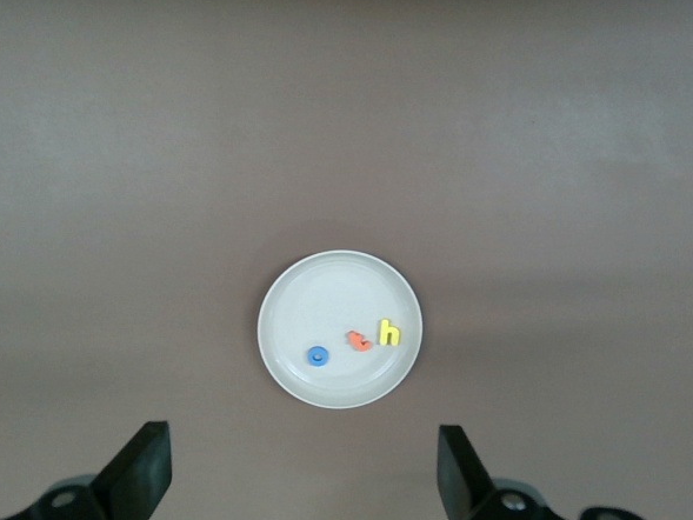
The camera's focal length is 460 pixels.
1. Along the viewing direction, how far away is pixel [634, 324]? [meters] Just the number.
0.599
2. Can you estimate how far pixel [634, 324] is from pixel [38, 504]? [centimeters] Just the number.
67.2
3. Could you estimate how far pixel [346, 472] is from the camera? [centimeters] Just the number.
59.9
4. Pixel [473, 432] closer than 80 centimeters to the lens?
Yes
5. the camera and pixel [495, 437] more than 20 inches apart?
Yes
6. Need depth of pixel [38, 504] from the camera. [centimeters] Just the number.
10.1
